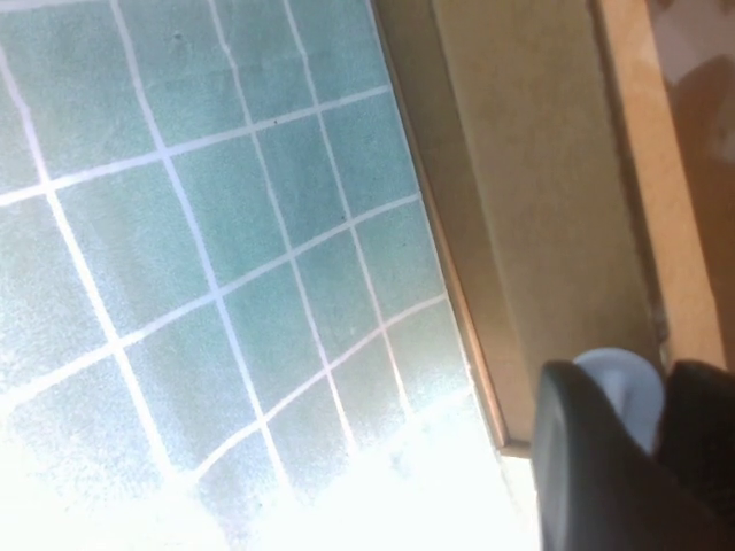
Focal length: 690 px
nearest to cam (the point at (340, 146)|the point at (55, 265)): point at (55, 265)
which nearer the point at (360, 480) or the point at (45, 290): point at (45, 290)
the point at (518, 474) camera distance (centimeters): 38.2
